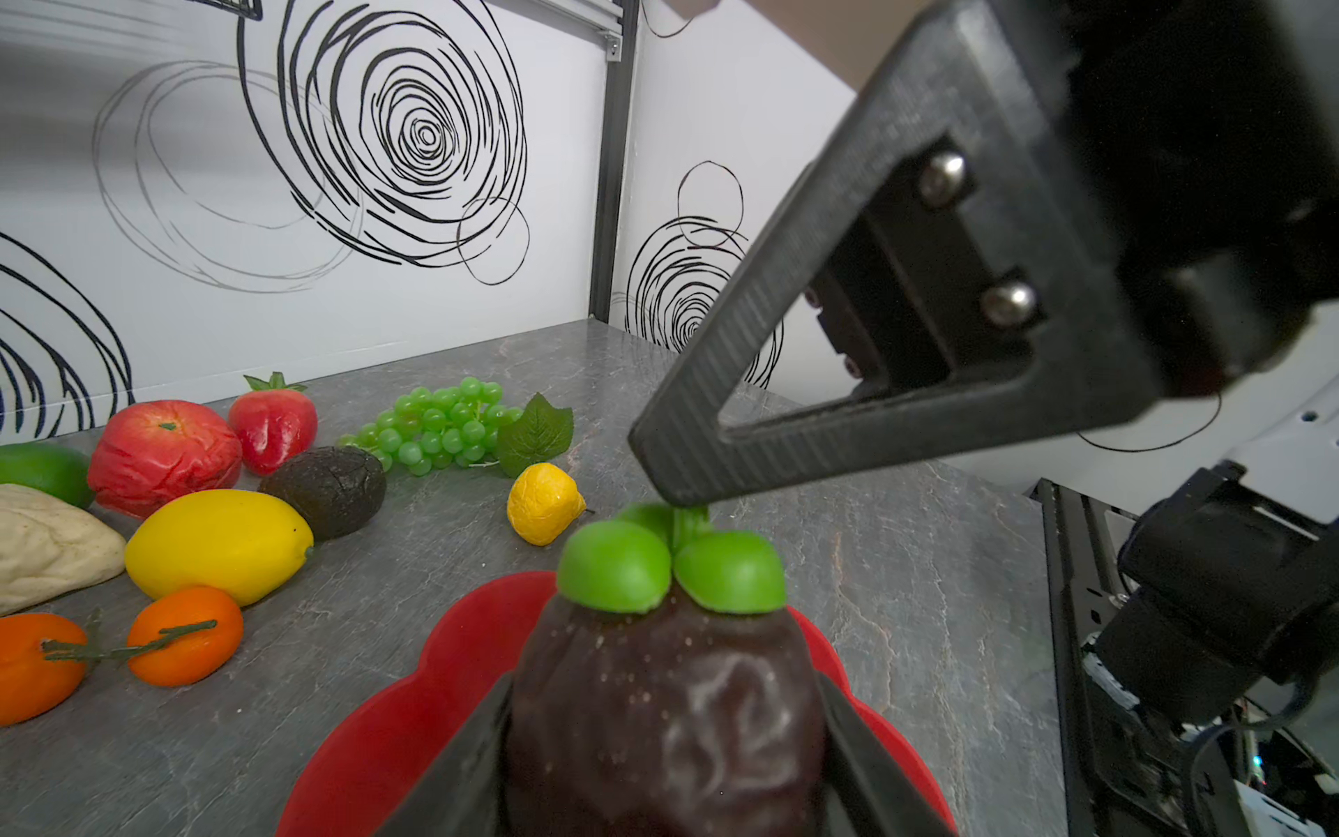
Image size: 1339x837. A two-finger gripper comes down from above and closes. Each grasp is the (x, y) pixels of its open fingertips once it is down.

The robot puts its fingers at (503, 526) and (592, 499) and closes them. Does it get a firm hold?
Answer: Yes

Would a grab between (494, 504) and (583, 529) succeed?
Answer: Yes

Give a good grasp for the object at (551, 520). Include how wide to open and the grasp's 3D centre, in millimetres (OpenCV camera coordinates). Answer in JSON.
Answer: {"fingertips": [[497, 506], [589, 516]], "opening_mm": 70, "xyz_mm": [-94, 62, 360]}

